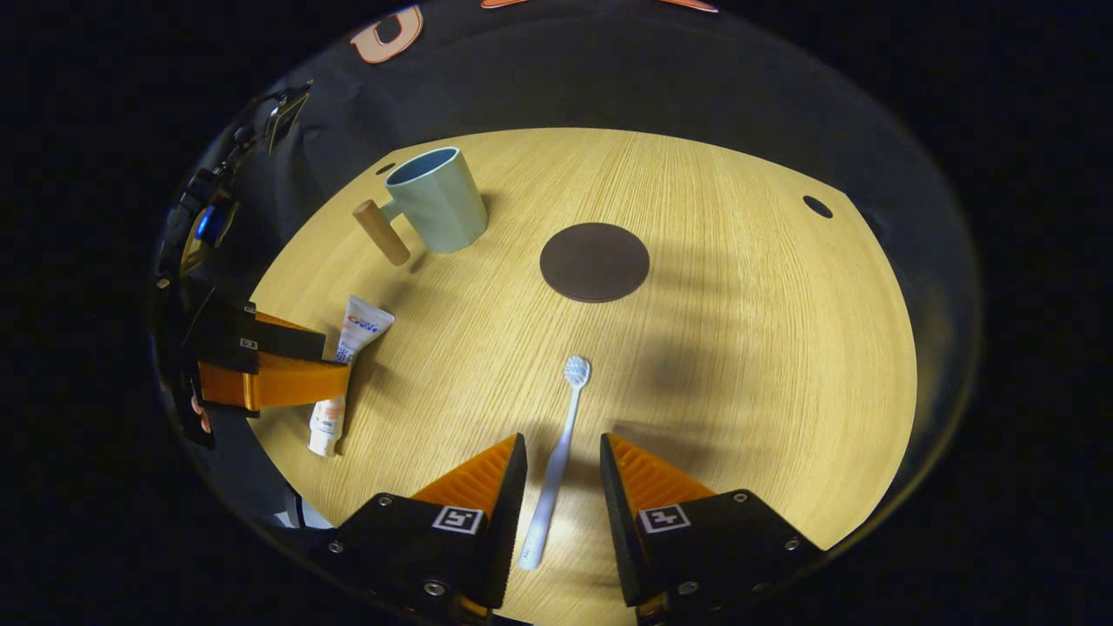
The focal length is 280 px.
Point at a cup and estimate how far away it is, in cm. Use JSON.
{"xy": [430, 185], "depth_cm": 17.4}
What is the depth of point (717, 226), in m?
0.233
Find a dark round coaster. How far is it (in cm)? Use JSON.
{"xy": [593, 255], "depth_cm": 21.9}
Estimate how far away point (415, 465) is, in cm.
14.6
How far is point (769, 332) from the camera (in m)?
0.167
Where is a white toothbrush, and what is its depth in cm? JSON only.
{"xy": [577, 368], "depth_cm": 16.8}
